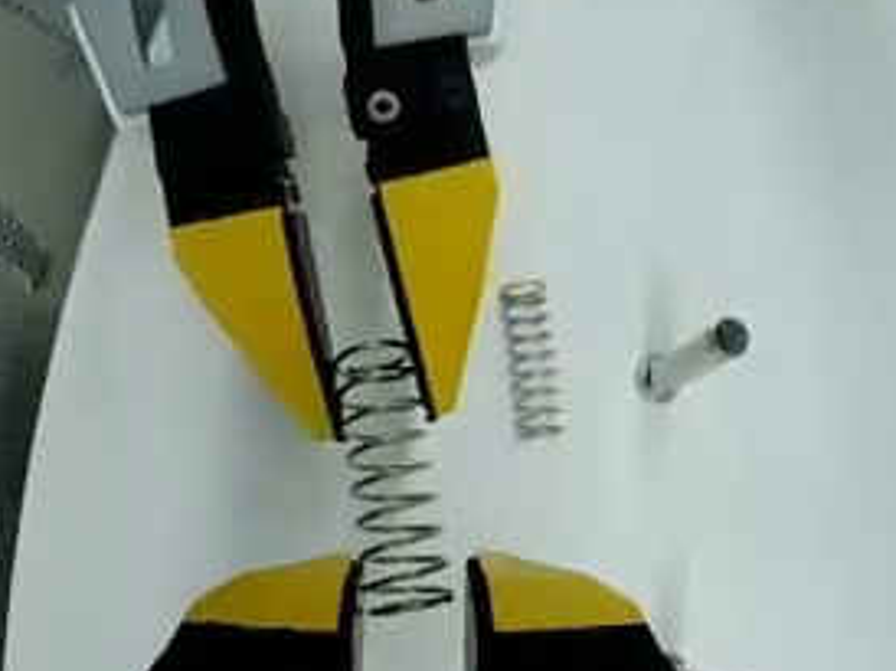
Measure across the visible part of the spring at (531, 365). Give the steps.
True size ≈ 5.4 cm
Edges: (522, 281), (539, 437)
Apparent size = √((539 - 522)² + (437 - 281)²) = 157 px
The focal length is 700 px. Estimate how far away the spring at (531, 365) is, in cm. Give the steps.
Distance = focal length · true size / apparent size = 700 · 5.4 / 157 = 24.1 cm
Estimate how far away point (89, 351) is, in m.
0.23
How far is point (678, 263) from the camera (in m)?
0.24
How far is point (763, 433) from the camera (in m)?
0.22
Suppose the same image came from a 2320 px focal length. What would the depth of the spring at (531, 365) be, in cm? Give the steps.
Distance = focal length · true size / apparent size = 2320 · 5.4 / 157 = 79.8 cm
